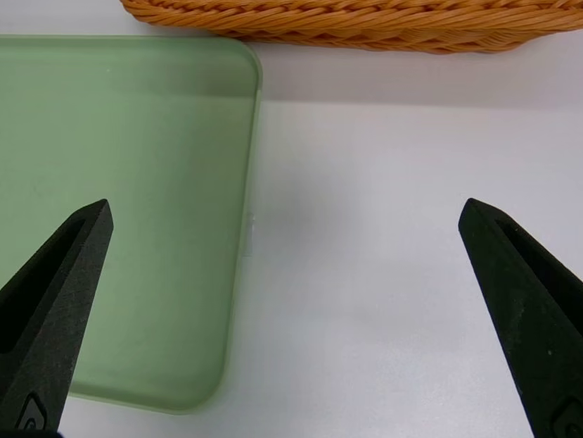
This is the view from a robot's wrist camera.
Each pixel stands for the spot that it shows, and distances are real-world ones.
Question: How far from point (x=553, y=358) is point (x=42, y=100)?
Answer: They're about 38.6cm apart.

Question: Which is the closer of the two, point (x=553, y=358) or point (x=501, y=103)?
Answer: Point (x=553, y=358), I think.

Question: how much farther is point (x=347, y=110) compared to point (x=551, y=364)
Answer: Around 25.4cm deeper.

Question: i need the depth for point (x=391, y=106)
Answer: I'd say 33.4cm.

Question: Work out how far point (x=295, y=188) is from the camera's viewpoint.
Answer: About 32.6cm.

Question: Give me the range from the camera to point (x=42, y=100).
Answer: Around 35.3cm.

